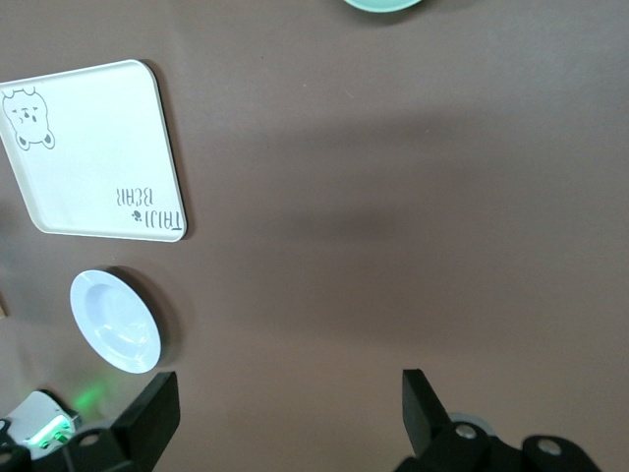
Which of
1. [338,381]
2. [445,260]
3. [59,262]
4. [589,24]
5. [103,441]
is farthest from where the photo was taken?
[59,262]

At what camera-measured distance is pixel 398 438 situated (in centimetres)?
57.1

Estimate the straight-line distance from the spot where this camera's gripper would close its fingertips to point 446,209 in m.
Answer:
0.322

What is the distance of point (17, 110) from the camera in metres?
0.648

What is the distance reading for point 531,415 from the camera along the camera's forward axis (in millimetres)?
474

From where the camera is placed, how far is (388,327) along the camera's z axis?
51.2 cm

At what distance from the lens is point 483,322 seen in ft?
1.500

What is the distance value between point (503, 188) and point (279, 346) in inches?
15.63

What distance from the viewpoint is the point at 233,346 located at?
0.646m

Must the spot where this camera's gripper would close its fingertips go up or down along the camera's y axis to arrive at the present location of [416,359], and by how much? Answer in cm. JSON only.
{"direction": "down", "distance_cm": 10.5}

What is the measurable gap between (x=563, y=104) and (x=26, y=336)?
117.5 centimetres

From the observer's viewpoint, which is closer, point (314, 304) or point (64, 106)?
point (314, 304)

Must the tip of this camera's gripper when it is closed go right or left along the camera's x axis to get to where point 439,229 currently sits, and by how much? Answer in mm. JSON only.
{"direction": "right", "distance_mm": 153}

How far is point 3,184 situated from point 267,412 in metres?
0.681

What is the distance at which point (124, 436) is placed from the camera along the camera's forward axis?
111 mm

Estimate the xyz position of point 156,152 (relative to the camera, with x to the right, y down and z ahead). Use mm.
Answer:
(-237, -125, 560)

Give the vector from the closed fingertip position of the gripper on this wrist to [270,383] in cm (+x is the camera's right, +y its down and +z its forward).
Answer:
(-6.7, 18.7, 47.7)

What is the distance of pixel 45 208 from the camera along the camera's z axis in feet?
2.329

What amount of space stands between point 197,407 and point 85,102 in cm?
58.2

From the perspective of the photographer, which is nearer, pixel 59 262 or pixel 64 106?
pixel 64 106

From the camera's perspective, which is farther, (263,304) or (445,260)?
(263,304)

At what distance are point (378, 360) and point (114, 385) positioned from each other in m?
0.645

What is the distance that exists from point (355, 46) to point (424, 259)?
253mm

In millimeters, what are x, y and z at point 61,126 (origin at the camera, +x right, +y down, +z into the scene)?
(-420, -183, 620)

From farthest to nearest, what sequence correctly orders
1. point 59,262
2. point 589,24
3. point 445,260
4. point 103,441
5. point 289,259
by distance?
point 59,262, point 289,259, point 445,260, point 589,24, point 103,441

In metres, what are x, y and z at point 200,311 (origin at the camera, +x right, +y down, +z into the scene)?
(-0.197, 0.126, 0.647)

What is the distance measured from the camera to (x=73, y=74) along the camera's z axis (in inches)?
22.32
